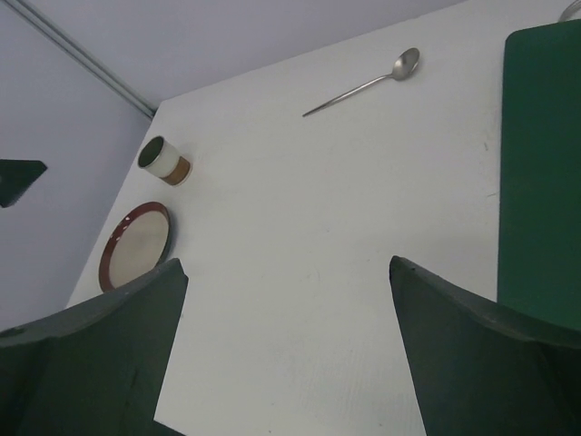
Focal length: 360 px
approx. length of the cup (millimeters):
104
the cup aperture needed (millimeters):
69
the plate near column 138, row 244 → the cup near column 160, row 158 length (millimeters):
180
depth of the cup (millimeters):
682
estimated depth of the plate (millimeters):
714
